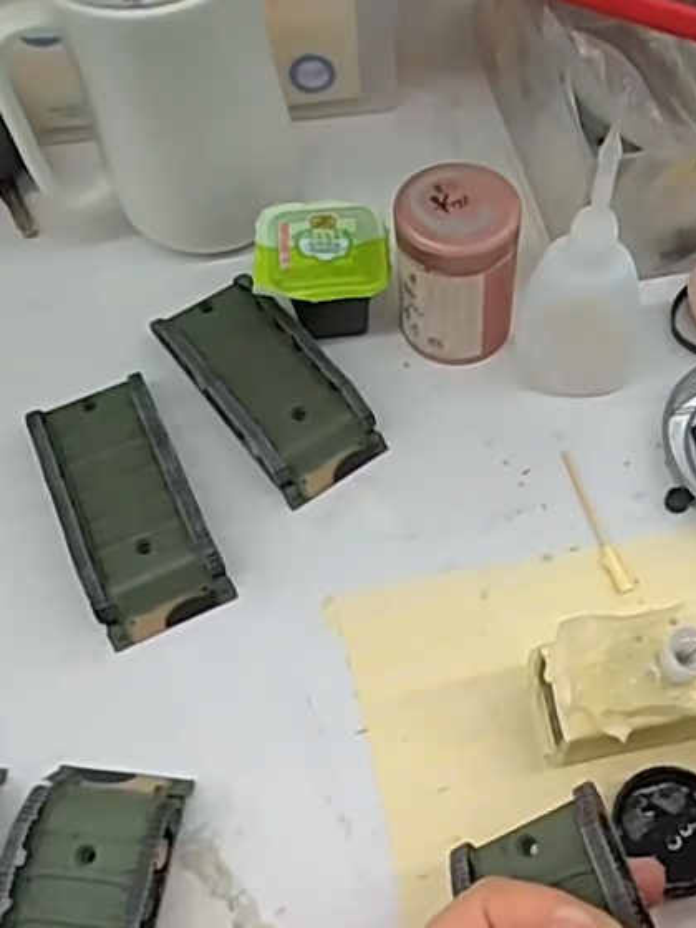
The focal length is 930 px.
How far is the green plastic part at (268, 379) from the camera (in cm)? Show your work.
Edges: (203, 298), (345, 478)
Real span ≈ 8.7 cm
Span in the image = sqrt((345 - 203)^2 + (478 - 298)^2) = 229 px
Depth = focal length * real span / span in the image = 930 * 8.7 / 229 = 35.3 cm
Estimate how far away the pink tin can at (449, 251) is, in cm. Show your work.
Edges: (457, 162), (457, 364)
Real span ≈ 7.7 cm
Span in the image = 364 - 162 = 202 px
Depth = focal length * real span / span in the image = 930 * 7.7 / 202 = 35.5 cm
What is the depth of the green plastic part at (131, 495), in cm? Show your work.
Edges: (78, 398), (176, 626)
Real span ≈ 8.7 cm
Span in the image = sqrt((176 - 78)^2 + (626 - 398)^2) = 248 px
Depth = focal length * real span / span in the image = 930 * 8.7 / 248 = 32.6 cm
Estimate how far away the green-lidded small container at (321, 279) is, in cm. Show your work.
Edges: (252, 270), (391, 270)
Real span ≈ 5.4 cm
Span in the image = 391 - 252 = 139 px
Depth = focal length * real span / span in the image = 930 * 5.4 / 139 = 36.1 cm
